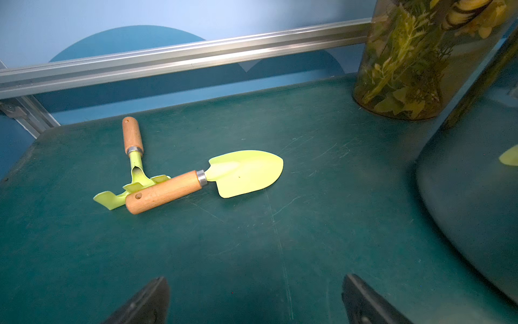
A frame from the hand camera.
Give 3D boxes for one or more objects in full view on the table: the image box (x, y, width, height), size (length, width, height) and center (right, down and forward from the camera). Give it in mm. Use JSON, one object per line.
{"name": "yellow-green garden trowel", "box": [126, 150, 157, 64], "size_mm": [172, 43, 29], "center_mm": [-56, 24, 208]}

